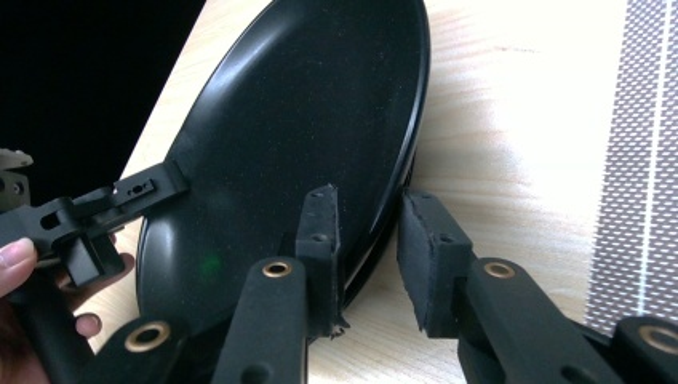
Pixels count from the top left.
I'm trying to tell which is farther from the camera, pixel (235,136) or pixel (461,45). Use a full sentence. Of pixel (235,136) and pixel (461,45), the more remote from the camera is pixel (235,136).
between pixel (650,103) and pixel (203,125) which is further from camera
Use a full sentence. Between pixel (650,103) and pixel (203,125), the object deeper in the scene is pixel (203,125).
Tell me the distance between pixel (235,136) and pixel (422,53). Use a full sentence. Measured point to point, pixel (235,136) and pixel (422,53) are 16.1 cm apart.
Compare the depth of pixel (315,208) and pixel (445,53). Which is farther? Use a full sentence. Of pixel (315,208) and pixel (445,53), the more remote from the camera is pixel (445,53).
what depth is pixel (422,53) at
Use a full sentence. The estimated depth of pixel (422,53) from the camera is 10.7 cm.
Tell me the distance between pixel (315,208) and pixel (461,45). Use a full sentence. Taking depth into account, pixel (315,208) and pixel (461,45) are 14.1 cm apart.
